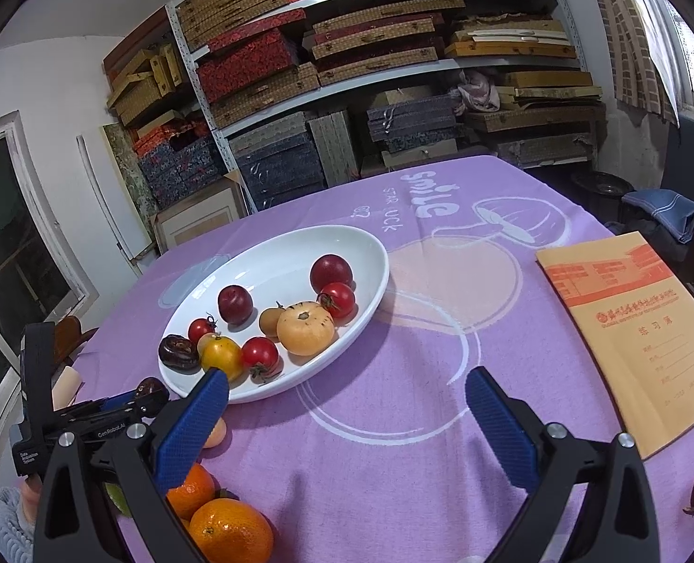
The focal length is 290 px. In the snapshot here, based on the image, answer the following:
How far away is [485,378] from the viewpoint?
93mm

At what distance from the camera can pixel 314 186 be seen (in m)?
1.350

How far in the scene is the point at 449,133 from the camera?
3.712 feet

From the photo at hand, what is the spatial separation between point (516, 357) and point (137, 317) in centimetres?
58.1

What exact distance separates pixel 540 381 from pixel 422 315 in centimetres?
11.4

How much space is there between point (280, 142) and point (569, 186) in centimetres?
143.3

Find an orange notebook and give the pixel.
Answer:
(642, 328)

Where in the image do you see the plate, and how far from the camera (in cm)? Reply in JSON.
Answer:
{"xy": [276, 258], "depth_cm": 37.2}

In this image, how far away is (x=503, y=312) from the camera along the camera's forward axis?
0.686 feet

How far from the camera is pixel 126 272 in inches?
48.98

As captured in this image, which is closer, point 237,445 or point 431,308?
point 237,445

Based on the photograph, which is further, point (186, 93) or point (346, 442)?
point (186, 93)

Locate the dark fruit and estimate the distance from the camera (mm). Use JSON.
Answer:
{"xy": [151, 389], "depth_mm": 209}

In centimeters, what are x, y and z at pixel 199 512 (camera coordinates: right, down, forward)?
(-8.2, 12.7, 10.5)

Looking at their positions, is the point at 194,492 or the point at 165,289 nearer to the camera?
the point at 194,492

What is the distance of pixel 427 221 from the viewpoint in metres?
0.375

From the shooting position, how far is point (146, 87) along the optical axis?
3.384ft

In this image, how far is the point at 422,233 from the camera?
1.150ft

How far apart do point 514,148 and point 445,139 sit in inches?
12.69

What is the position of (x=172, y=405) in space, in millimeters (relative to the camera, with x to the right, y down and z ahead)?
(-58, 41, 76)
